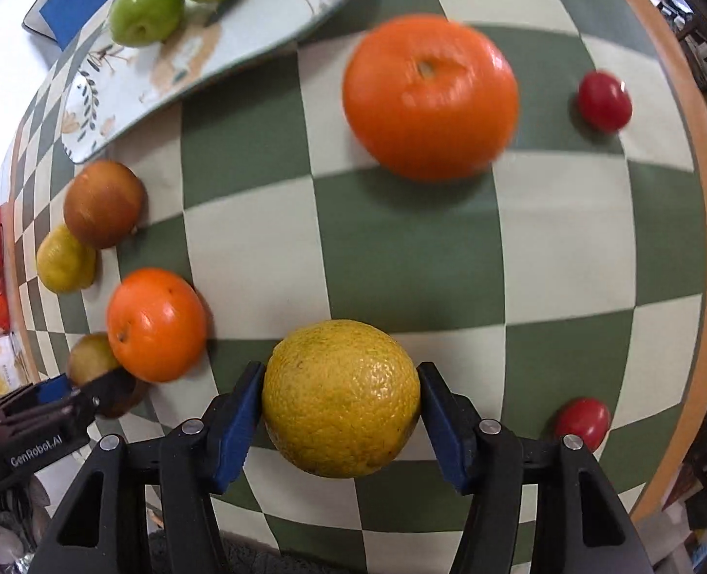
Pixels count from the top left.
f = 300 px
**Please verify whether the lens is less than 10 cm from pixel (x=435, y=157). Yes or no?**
yes

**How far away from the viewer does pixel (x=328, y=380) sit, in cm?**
The depth is 8.4 cm.

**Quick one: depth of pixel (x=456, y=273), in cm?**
12.2 cm, roughly.

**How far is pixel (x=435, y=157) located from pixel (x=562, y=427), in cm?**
Approximately 13.6 cm.

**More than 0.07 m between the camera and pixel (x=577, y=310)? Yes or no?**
yes

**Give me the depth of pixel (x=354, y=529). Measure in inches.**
The depth is 6.3 in.

